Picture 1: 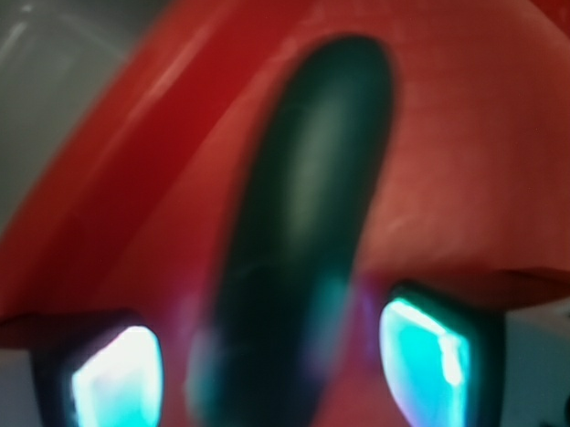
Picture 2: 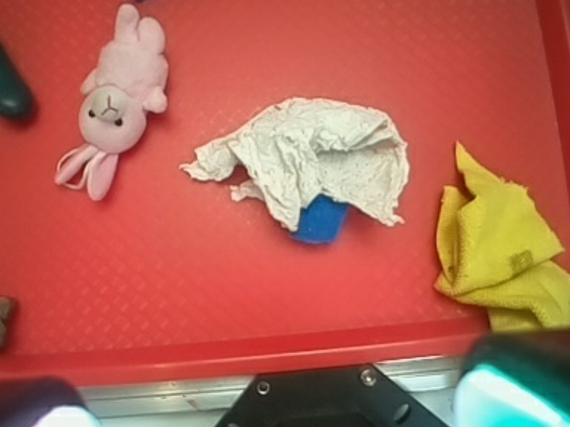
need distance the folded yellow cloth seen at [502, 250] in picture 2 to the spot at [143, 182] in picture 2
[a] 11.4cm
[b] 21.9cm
b
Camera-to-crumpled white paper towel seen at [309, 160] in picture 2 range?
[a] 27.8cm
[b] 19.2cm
a
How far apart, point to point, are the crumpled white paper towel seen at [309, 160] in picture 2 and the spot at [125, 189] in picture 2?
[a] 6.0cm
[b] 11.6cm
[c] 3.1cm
b
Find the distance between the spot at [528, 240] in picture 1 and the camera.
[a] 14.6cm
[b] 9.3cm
b
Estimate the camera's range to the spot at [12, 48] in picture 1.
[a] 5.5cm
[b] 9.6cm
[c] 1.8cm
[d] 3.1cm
b
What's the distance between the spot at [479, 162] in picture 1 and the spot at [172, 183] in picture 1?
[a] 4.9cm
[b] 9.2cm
b
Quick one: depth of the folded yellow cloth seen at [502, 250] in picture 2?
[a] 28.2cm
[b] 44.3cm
a
